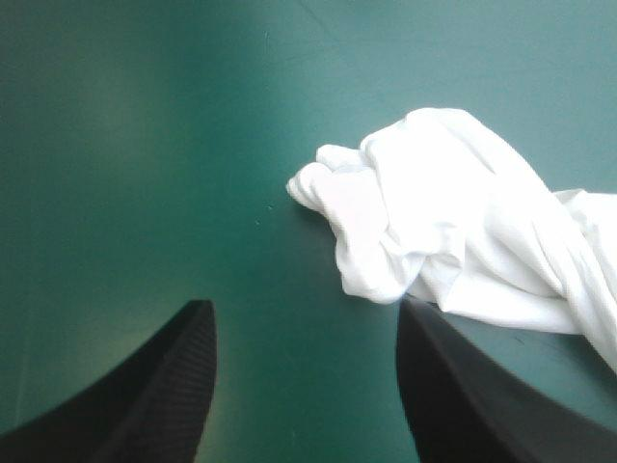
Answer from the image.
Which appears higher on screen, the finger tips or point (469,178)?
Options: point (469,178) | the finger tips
point (469,178)
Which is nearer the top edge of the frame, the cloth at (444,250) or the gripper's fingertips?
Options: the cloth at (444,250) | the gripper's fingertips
the cloth at (444,250)
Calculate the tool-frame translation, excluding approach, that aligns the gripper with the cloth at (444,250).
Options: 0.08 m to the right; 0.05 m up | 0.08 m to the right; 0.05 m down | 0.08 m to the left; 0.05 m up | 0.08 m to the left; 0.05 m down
0.08 m to the right; 0.05 m down
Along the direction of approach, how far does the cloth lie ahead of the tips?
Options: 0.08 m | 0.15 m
0.15 m
